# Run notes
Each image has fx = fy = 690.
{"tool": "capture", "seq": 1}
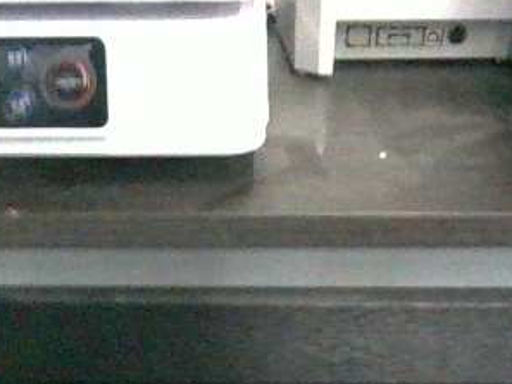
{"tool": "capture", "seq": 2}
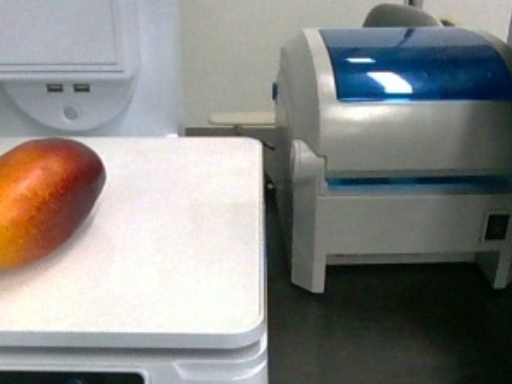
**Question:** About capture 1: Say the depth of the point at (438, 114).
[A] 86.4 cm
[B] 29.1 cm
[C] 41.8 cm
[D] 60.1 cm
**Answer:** [C]

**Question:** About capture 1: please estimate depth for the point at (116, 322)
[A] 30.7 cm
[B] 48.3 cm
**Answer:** [A]

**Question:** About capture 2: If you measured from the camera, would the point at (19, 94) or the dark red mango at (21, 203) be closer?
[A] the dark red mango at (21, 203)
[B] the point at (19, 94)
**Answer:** [A]

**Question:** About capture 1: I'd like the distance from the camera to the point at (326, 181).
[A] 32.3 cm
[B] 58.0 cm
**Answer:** [A]

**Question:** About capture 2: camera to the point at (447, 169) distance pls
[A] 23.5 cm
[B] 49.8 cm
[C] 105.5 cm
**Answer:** [B]

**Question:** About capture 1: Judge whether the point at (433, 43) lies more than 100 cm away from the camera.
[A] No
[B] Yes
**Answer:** [A]

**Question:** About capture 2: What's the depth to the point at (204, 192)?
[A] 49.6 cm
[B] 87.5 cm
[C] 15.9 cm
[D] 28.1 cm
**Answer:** [A]

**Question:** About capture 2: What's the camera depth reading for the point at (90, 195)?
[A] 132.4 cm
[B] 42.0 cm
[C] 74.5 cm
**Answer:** [B]

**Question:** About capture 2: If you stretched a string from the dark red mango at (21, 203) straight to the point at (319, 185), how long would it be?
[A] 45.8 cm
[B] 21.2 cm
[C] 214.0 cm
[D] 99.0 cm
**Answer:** [B]

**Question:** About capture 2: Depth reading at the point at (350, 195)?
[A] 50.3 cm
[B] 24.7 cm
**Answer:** [A]

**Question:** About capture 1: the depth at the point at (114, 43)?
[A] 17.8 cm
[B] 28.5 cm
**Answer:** [B]

